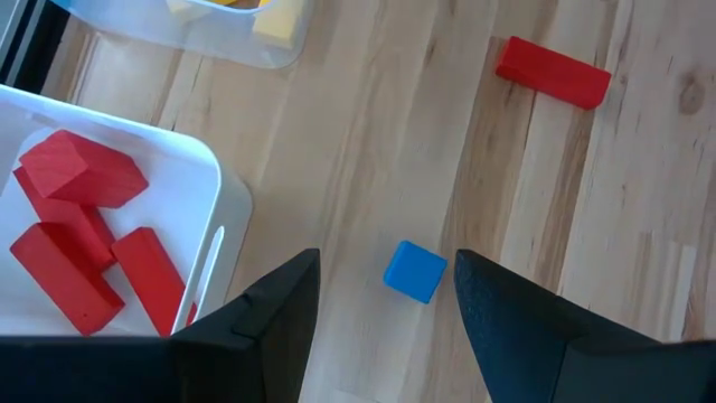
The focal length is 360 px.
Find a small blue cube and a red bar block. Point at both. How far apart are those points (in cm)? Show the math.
Small blue cube: pixel (414, 273), depth ≈ 22.7 cm
Red bar block: pixel (46, 251), depth ≈ 22.8 cm
Gap in the image plane ≈ 23.4 cm
Depth gap = 22.8 - 22.7 = 0.1 cm
Total distance = √(gap in the image plane² + depth gap²) = √(23.4² + 0.1²) = 23.4 cm
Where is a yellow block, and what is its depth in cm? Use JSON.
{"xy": [276, 20], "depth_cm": 26.0}
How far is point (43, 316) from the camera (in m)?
0.25
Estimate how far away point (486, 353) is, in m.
0.09
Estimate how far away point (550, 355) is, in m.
0.07
